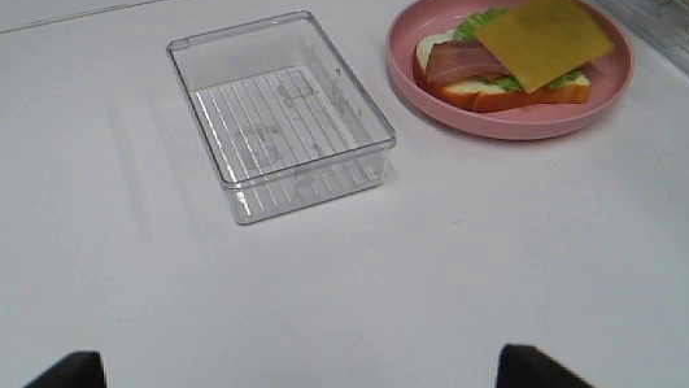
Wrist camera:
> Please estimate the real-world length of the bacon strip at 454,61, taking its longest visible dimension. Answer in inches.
approximately 2.2in
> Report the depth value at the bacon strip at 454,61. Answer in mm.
approximately 542mm
